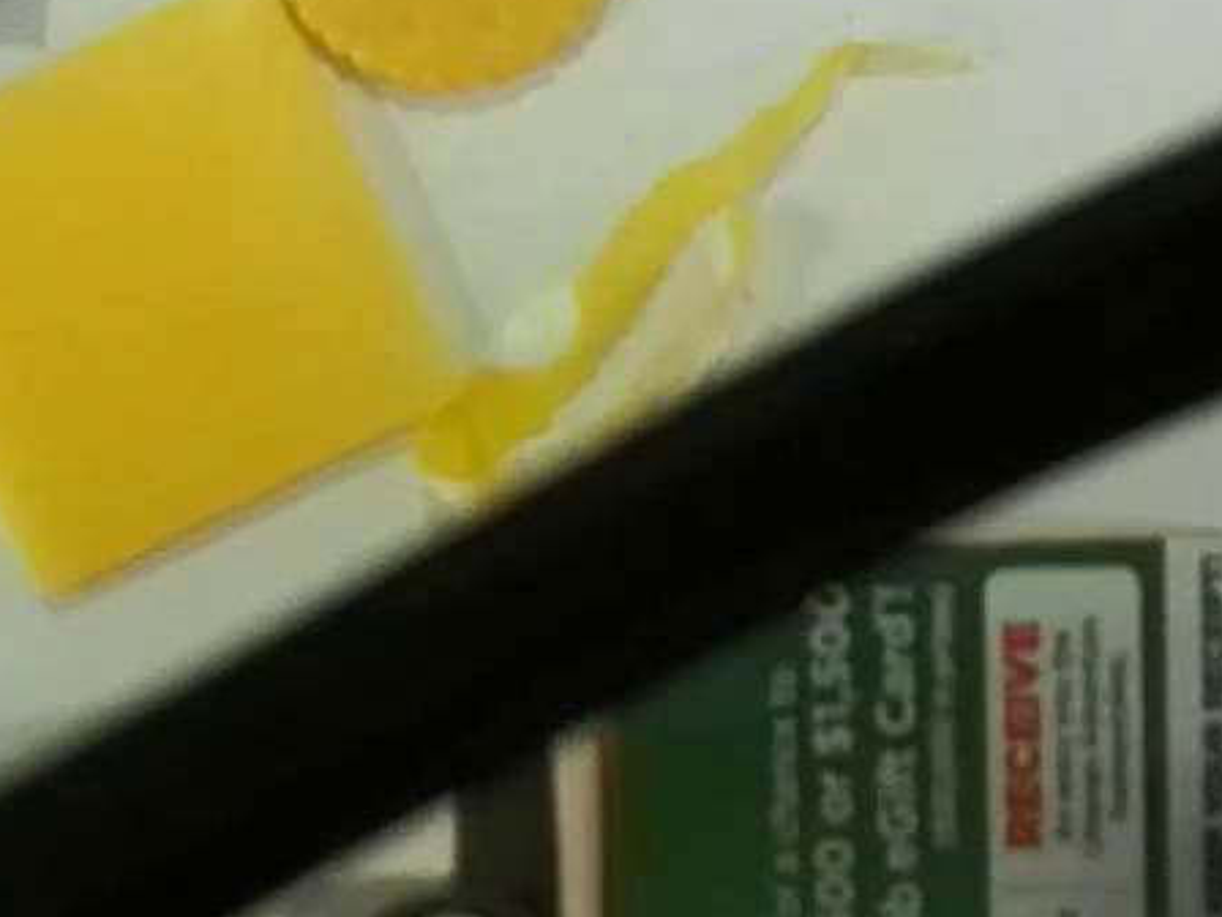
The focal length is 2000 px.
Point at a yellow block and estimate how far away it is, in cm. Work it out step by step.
Pixel: (135, 255)
Edge pixels: (48, 65), (256, 501)
Apparent span = sqrt((256 - 48)^2 + (501 - 65)^2) = 483 px
Physical span ≈ 6.4 cm
Depth = focal length * physical span / apparent span = 2000 * 6.4 / 483 = 26.5 cm
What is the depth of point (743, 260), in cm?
27.1
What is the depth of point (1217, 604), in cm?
15.3
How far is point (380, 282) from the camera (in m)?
0.268
